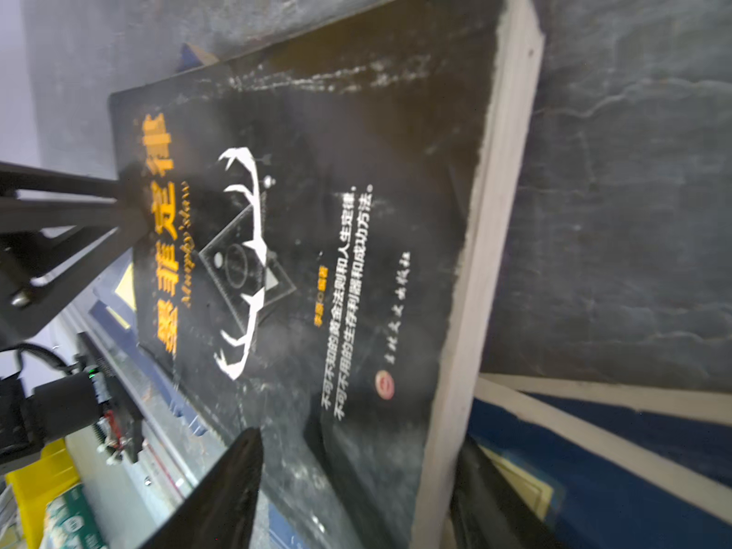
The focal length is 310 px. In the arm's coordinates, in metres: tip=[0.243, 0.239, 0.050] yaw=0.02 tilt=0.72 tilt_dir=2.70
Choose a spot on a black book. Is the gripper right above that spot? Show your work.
Black book: at (321, 160)
Where the gripper would land: (348, 445)
Offset right in the image ≈ -0.012 m
Offset up in the image ≈ 0.078 m
Image right, in the arm's axes = (cos(yaw), sin(yaw)) = (cos(0.02), sin(0.02)) = (1.000, 0.020)
Image up, in the arm's axes = (-sin(yaw), cos(yaw)) = (-0.020, 1.000)
Move = offset right × image right + offset up × image up = -0.012 × (1.000, 0.020) + 0.078 × (-0.020, 1.000) = (-0.014, 0.078) m
Goal = tip + move = (0.243, 0.239) + (-0.014, 0.078) = (0.229, 0.317) m
Length of the move = √((-0.014)² + 0.078²) = 0.079 m
Lined up (within 0.02 m)? 0.079 ≥ 0.02, so no
